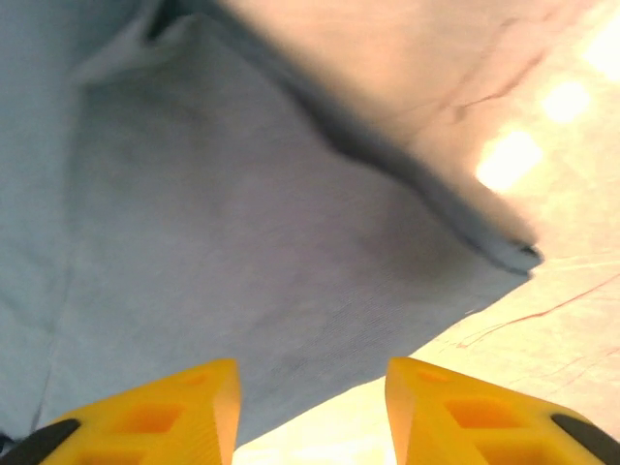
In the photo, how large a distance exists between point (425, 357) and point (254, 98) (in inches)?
4.29

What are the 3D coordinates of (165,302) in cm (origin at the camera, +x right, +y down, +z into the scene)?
(-5.7, 2.8, 15.5)

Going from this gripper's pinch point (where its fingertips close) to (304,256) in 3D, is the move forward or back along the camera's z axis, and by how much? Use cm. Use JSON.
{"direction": "forward", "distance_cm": 2.9}

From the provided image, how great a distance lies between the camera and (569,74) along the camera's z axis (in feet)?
0.249

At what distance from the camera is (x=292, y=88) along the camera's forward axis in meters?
0.090

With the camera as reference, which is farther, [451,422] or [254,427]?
[254,427]

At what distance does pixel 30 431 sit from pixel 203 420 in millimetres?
348

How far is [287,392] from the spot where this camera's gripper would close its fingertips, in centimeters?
9.4

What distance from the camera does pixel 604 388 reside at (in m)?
0.130

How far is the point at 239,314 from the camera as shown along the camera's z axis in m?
0.148

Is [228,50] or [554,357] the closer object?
[228,50]

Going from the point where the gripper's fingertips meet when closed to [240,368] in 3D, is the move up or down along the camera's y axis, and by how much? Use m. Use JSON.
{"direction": "down", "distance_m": 0.027}

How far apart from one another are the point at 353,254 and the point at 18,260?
143mm

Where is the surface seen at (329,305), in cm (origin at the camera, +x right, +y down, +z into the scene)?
(0.9, 2.5, 13.3)

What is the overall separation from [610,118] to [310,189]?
69mm

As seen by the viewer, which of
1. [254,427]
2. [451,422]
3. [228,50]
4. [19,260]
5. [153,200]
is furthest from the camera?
[254,427]

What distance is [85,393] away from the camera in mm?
235

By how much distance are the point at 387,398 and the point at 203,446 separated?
0.045m

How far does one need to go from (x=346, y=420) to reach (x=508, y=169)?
146 mm

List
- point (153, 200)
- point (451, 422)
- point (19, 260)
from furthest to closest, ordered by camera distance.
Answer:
point (19, 260) → point (153, 200) → point (451, 422)

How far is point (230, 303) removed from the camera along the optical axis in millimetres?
145

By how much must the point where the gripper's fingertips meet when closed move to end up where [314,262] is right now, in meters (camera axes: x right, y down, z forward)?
(0.001, -0.026, 0.030)

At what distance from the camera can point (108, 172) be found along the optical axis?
11.9cm

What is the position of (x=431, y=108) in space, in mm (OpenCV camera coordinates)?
(29, -28, 86)

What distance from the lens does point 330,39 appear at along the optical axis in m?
0.082

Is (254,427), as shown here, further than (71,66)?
Yes

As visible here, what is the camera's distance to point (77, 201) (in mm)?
130
